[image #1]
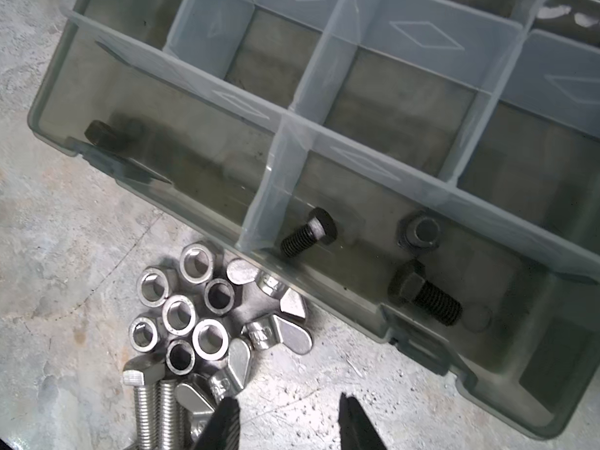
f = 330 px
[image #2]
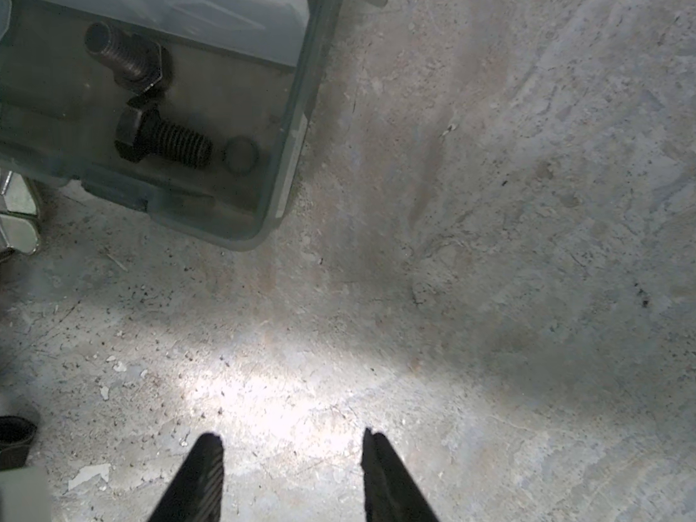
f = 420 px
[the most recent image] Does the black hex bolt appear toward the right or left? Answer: left
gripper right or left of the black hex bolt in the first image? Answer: left
